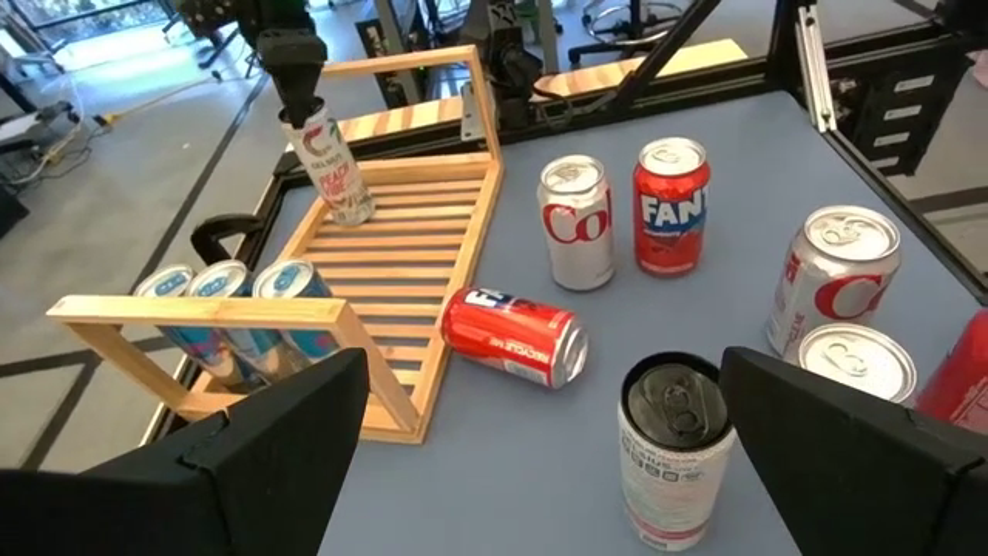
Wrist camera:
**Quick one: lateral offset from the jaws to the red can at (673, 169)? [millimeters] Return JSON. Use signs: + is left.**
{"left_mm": -133}

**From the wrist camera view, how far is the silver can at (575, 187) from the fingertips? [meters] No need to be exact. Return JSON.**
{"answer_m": 0.33}

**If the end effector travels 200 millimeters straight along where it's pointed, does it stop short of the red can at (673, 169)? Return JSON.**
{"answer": true}

